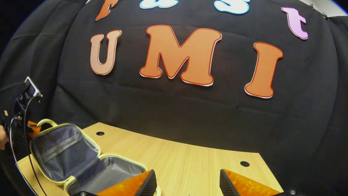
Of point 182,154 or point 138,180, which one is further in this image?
point 182,154

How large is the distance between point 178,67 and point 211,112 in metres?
0.287

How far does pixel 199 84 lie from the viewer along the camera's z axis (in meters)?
0.617

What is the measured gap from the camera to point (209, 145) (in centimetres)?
69.5

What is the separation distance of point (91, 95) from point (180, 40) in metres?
0.617

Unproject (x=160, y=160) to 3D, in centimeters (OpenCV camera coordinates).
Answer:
(-6.5, 30.9, 54.9)

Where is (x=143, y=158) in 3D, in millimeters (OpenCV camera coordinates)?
(-139, 294, 549)

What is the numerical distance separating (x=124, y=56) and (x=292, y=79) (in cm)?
85.4

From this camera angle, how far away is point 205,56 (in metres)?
0.579

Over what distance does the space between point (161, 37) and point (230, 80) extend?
1.258 feet

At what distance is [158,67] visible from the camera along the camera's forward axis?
2.079 ft

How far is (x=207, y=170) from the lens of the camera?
52.0 centimetres

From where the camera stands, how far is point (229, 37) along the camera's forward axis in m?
0.537

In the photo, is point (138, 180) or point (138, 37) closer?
point (138, 180)

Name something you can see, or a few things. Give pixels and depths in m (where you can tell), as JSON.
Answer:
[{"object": "wooden table", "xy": [189, 163], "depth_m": 0.561}, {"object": "open suitcase", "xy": [63, 150]}, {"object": "cable", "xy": [35, 173]}]

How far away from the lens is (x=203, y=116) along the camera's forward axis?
658mm

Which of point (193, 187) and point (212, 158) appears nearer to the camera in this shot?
point (193, 187)

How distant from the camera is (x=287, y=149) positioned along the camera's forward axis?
0.585 metres
